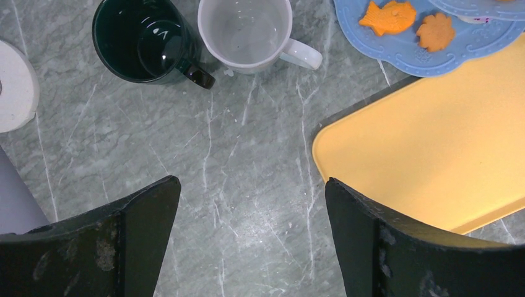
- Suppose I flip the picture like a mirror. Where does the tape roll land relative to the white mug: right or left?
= right
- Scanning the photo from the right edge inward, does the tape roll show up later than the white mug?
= yes
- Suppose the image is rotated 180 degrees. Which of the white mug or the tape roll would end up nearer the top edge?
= the tape roll
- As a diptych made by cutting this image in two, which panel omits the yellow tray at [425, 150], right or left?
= left
